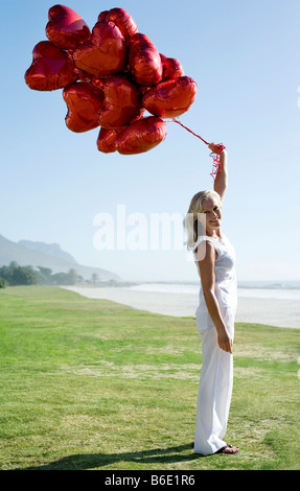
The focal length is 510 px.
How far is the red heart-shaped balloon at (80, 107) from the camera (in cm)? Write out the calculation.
Opposite edges: (82, 82), (82, 132)
Actual size ≈ 36.3 cm
Size in the image = 132 - 82 = 50 px
Depth = focal length * actual size / size in the image = 510 * 36.3 / 50 = 370.3 cm
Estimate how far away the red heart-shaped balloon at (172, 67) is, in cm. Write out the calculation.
Opposite edges: (163, 54), (163, 81)
Actual size ≈ 18.4 cm
Size in the image = 81 - 54 = 27 px
Depth = focal length * actual size / size in the image = 510 * 18.4 / 27 = 347.6 cm
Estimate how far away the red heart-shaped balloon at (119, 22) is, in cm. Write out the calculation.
Opposite edges: (104, 11), (137, 32)
Actual size ≈ 27.0 cm
Size in the image = sqrt((137 - 104)^2 + (32 - 11)^2) = 39 px
Depth = focal length * actual size / size in the image = 510 * 27.0 / 39 = 353.1 cm
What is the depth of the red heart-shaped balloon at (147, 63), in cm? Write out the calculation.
Opposite edges: (139, 33), (149, 86)
Actual size ≈ 36.6 cm
Size in the image = sqrt((149 - 139)^2 + (86 - 33)^2) = 54 px
Depth = focal length * actual size / size in the image = 510 * 36.6 / 54 = 345.7 cm
